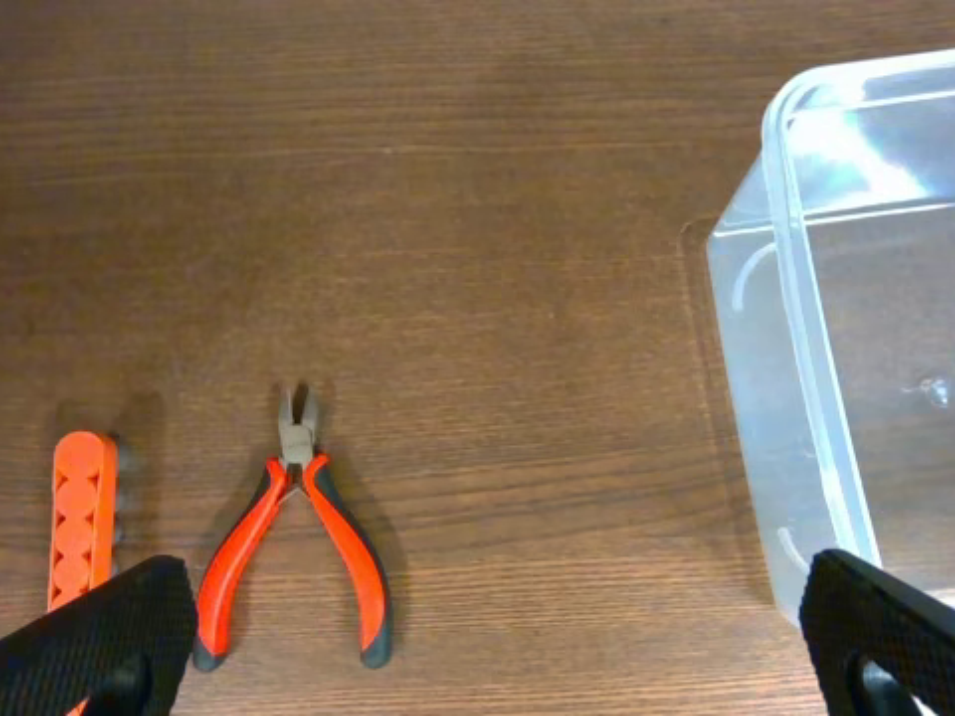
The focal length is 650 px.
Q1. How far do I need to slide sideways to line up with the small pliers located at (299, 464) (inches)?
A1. 3 in left

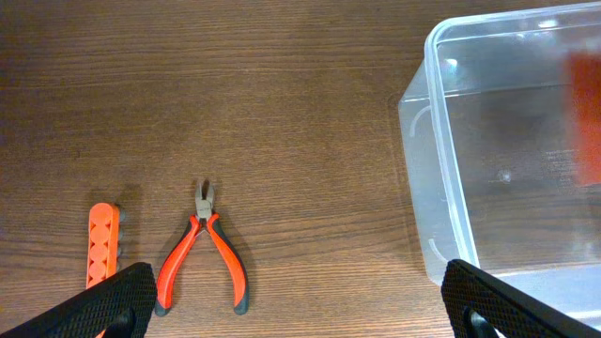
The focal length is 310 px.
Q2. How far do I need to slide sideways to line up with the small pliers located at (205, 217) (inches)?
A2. 3 in left

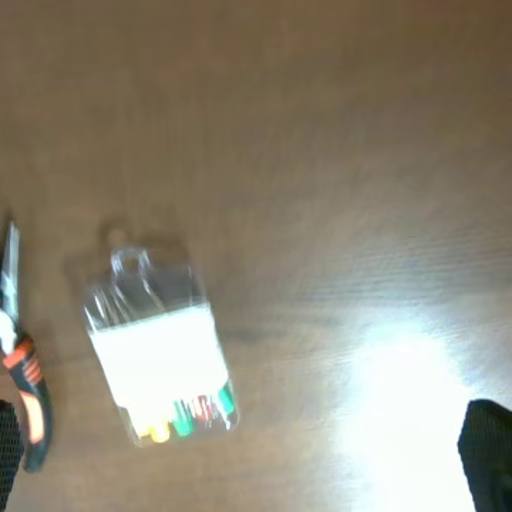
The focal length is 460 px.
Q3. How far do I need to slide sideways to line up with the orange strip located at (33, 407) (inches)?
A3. 5 in left

